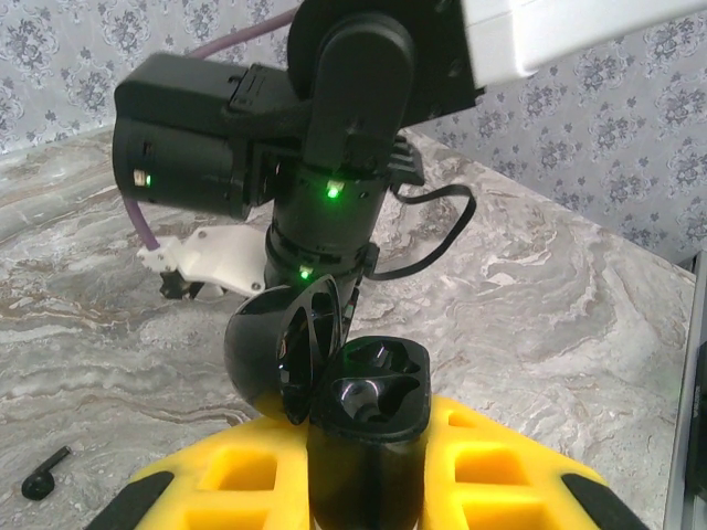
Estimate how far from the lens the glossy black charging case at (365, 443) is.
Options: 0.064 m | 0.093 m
0.064 m
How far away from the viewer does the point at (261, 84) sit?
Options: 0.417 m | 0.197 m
0.197 m
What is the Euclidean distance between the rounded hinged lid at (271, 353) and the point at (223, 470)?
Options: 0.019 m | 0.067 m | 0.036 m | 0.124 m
0.019 m
